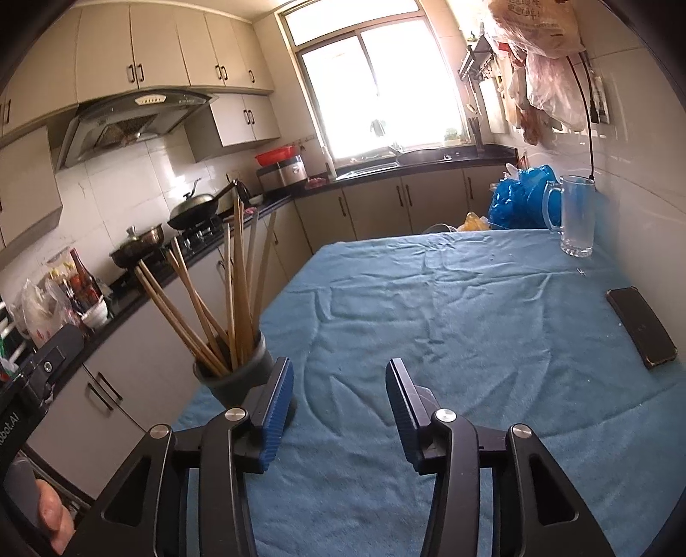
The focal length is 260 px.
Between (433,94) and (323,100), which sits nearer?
(433,94)

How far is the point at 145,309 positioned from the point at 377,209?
4.417 feet

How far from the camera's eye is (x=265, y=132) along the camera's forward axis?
5.785 feet

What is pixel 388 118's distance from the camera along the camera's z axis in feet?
5.556

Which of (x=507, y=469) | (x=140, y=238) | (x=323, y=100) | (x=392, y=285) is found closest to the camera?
(x=507, y=469)

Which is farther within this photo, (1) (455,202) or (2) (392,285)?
(1) (455,202)

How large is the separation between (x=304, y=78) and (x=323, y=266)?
206.5 centimetres

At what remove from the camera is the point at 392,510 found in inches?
6.25

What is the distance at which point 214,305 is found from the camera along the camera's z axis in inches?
42.71

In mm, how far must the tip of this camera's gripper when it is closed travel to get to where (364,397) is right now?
167

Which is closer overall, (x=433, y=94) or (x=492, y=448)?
(x=492, y=448)

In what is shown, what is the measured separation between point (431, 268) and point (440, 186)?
3.625 ft

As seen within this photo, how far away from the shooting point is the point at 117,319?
25.80 inches

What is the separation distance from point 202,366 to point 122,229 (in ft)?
4.582

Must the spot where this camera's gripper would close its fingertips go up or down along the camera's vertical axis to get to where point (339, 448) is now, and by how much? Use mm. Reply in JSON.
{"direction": "down", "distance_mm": 112}

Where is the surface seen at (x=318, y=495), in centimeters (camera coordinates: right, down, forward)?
(-1.7, 17.8, 18.5)

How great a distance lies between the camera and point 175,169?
1.361 m

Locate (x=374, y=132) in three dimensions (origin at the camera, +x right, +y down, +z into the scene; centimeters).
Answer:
(25.7, -114.2, 157.3)

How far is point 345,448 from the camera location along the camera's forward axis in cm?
22.5

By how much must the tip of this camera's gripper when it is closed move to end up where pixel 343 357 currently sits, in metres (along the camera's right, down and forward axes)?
(0.006, 0.044, 0.210)

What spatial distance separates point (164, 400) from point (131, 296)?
0.424 metres

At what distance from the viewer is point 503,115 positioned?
1.003 m

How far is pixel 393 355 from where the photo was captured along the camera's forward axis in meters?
0.317

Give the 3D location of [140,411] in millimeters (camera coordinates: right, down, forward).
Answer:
(-721, 423, 689)

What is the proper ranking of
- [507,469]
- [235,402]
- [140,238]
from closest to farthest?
[507,469], [235,402], [140,238]

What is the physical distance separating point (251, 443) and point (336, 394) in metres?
0.229

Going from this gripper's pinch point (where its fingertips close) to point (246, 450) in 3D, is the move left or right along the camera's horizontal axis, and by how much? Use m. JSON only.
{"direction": "left", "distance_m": 0.029}
